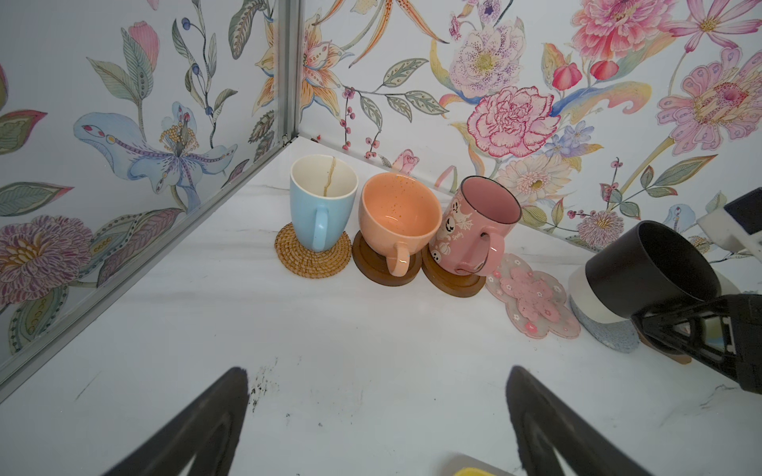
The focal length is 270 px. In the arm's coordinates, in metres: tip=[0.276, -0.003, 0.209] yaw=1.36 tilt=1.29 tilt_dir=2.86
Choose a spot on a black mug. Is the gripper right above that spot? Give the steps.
Black mug: pixel (651, 267)
Spot straight below the gripper: (317, 473)
Error right in the image ≈ 0.292 m
Error up in the image ≈ 0.134 m
Image right, in the arm's axes = (cos(yaw), sin(yaw)) = (cos(1.36), sin(1.36)) = (0.209, 0.978)
Image up, in the arm's axes = (-sin(yaw), cos(yaw)) = (-0.978, 0.209)
Move = error right · image right + error up · image up = 0.292 · (0.209, 0.978) + 0.134 · (-0.978, 0.209) = (-0.070, 0.314) m
Goal = tip + move = (0.276, -0.003) + (-0.070, 0.314) = (0.206, 0.311) m
Distance to move = √((-0.070)² + 0.314²) = 0.322 m
Lined up (within 0.02 m)? 0.322 ≥ 0.02, so no
